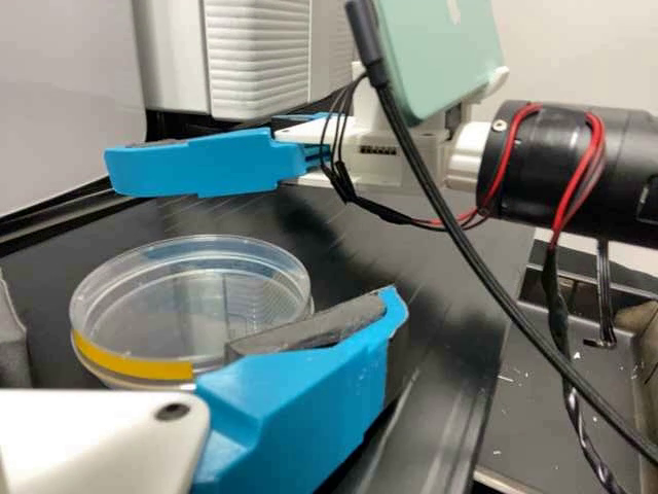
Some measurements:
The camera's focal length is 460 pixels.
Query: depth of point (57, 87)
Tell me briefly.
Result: The photo places point (57, 87) at a depth of 28.7 centimetres.
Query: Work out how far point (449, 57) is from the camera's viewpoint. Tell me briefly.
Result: In camera coordinates, point (449, 57) has a depth of 17.9 centimetres.
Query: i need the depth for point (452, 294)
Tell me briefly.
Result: Measured from the camera, point (452, 294) is 22.8 centimetres away.
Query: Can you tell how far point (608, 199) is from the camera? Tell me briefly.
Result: Point (608, 199) is at a depth of 17.4 centimetres.
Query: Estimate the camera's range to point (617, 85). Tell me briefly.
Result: Point (617, 85) is at a depth of 55.1 centimetres.
